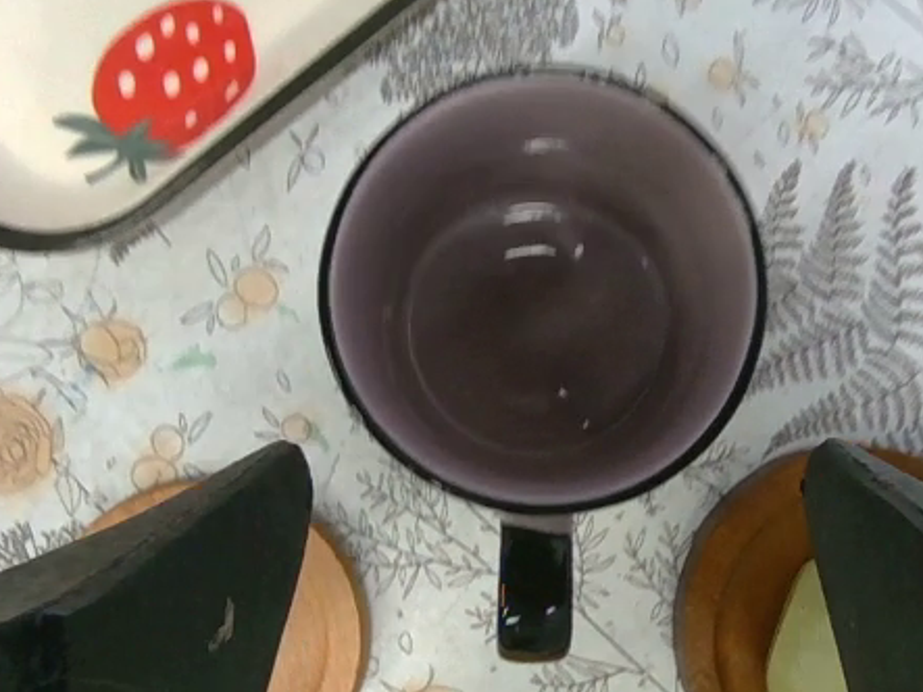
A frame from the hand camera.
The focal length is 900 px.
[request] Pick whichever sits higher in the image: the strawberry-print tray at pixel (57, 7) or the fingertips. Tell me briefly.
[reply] The strawberry-print tray at pixel (57, 7) is higher in the image.
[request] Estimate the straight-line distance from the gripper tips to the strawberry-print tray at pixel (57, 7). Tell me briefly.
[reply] 21.9 centimeters.
